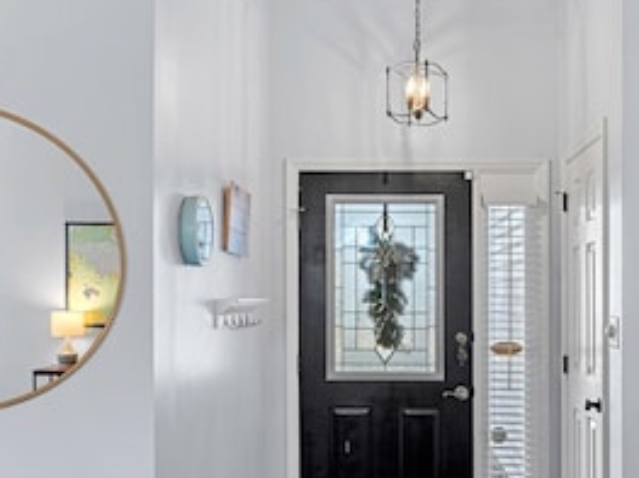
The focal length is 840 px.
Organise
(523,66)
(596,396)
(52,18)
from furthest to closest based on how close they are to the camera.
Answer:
(523,66) → (596,396) → (52,18)

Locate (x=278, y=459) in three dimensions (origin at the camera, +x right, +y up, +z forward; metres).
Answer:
(-0.19, -1.07, 4.04)

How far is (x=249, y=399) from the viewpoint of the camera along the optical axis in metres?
3.57

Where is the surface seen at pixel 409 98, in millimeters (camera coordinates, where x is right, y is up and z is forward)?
(373, 570, 3430)

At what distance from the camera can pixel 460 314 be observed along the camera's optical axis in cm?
403

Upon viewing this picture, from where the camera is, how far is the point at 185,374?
2.45 metres

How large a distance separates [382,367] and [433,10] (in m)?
1.76

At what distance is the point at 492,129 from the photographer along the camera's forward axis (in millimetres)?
4057

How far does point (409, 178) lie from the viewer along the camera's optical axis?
13.4ft

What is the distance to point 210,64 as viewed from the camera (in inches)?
113

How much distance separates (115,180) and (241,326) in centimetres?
117

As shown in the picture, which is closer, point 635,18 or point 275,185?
point 635,18

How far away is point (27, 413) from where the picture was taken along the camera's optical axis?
6.63 feet

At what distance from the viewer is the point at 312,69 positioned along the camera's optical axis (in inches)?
163

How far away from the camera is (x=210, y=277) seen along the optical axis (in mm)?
2850

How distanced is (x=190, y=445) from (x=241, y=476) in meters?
0.96

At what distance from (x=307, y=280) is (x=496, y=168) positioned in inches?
42.4

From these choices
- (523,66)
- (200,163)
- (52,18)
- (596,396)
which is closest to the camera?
(52,18)

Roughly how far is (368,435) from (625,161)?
1911mm

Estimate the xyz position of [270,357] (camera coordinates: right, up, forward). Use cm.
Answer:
(-23, -58, 406)

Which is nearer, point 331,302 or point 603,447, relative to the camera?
point 603,447

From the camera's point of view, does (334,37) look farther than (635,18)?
Yes

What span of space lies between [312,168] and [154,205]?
6.71ft
